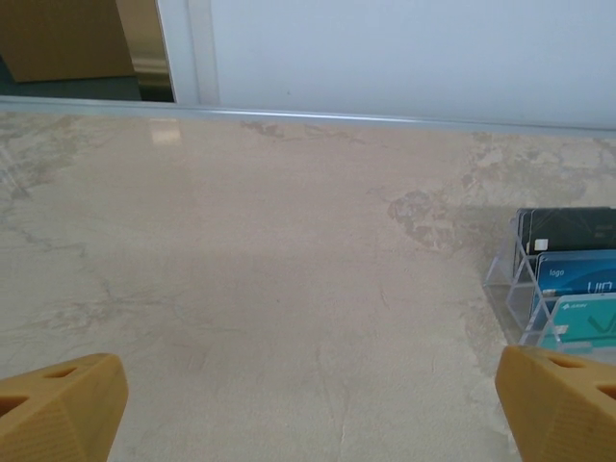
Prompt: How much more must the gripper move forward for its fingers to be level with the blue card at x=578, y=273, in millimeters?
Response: ~171 mm.

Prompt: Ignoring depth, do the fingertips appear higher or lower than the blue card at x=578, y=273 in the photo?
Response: Lower.

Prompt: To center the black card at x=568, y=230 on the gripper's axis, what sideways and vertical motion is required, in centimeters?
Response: Right: 20.8 cm, down: 5.9 cm.

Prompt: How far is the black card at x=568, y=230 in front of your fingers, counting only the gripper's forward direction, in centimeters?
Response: ~19.7 cm.

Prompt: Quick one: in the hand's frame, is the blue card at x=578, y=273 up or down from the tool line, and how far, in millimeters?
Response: Down: 83 mm.

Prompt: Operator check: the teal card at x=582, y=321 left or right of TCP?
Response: Right.

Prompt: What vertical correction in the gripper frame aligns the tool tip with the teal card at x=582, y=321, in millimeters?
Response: Down: 108 mm.

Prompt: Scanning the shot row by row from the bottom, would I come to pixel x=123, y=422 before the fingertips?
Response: Yes.

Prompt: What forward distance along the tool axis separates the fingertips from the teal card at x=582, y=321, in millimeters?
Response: ~146 mm.

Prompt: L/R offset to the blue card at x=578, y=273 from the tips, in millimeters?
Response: Right: 207 mm.

